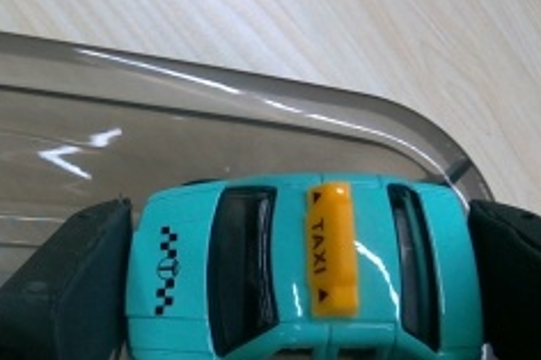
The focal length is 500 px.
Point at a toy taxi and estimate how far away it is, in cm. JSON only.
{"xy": [299, 280], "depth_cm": 7.0}
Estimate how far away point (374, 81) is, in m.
0.255
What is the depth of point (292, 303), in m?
0.069
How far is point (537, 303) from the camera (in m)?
0.070
